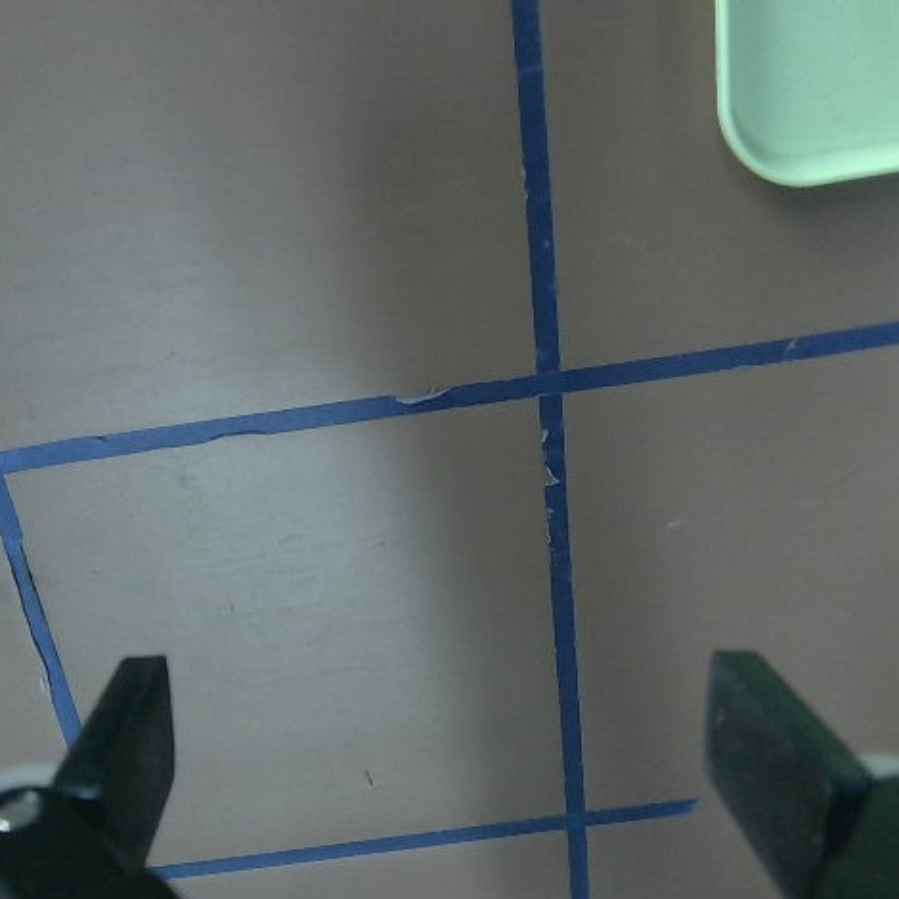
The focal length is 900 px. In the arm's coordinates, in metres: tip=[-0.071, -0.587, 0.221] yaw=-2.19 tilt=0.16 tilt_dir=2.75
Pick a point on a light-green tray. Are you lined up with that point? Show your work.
Light-green tray: pixel (840, 90)
Going straight down, the gripper lands at: (392, 358)
Offset right in the picture ≈ 0.168 m
Offset up in the picture ≈ 0.099 m
Picture right, in the arm's axes = (cos(yaw), sin(yaw)) = (cos(-2.19), sin(-2.19)) = (-0.580, -0.814)
Picture up, in the arm's axes = (-sin(yaw), cos(yaw)) = (0.814, -0.580)
Move = offset right × picture right + offset up × picture up = 0.168 × (-0.580, -0.814) + 0.099 × (0.814, -0.580) = (-0.017, -0.194) m
New position = tip + move = (-0.071, -0.587) + (-0.017, -0.194) = (-0.088, -0.781) m
Length of the move = √((-0.017)² + (-0.194)²) = 0.195 m
Lined up (within 0.02 m)? 0.195 ≥ 0.02, so no
